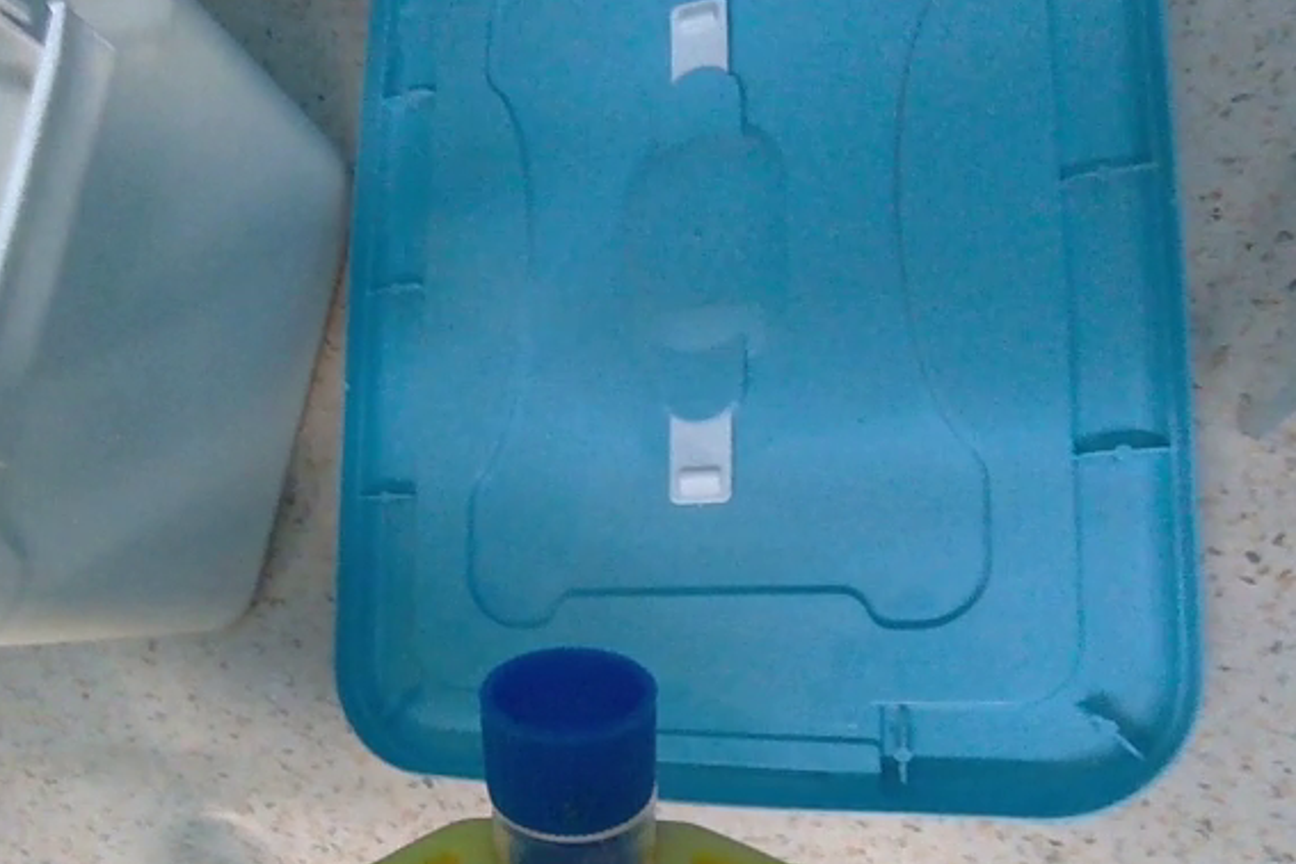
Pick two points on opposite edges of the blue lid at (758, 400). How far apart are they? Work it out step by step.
True size ≈ 24.9 cm
Edges: (348, 400), (1189, 400)
Apparent size = 1189 - 348 = 841 px
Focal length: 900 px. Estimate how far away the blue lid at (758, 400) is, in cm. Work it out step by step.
Distance = focal length × true size / apparent size = 900 × 24.9 / 841 = 26.6 cm
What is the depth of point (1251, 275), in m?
0.225
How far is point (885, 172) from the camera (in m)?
0.259
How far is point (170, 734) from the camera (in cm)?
34.4
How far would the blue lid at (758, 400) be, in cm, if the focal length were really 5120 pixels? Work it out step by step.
Distance = focal length × true size / apparent size = 5120 × 24.9 / 841 = 151.6 cm
